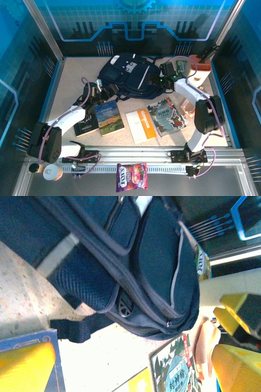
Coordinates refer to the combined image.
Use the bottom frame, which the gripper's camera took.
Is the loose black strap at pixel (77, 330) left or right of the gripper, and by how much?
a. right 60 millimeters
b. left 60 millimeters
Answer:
b.
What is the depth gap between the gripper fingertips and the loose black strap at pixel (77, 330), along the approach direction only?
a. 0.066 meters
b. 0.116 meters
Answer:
a.
